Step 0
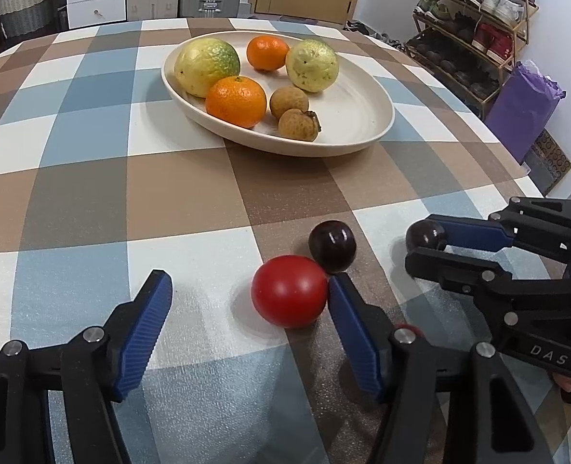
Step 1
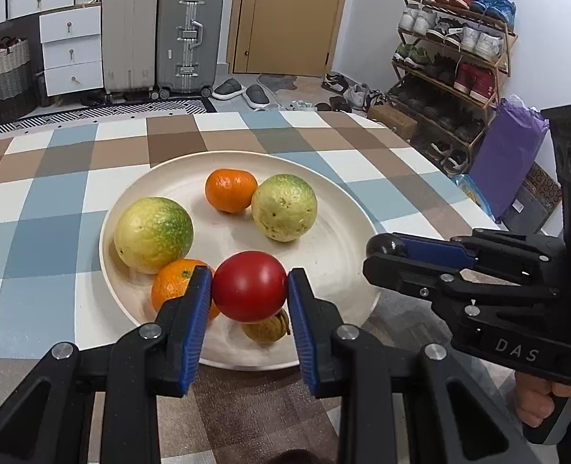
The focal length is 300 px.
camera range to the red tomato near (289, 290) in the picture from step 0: 5.0 in
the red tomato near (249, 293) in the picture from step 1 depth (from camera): 4.6 in
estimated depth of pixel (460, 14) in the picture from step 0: 50.0 in
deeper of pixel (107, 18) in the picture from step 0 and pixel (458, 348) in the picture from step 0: pixel (107, 18) in the picture from step 0
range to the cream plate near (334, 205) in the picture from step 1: 11.5 in
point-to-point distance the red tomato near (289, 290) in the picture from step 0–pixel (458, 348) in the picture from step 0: 5.3 in
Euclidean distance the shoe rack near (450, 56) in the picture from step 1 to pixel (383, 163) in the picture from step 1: 66.7 in
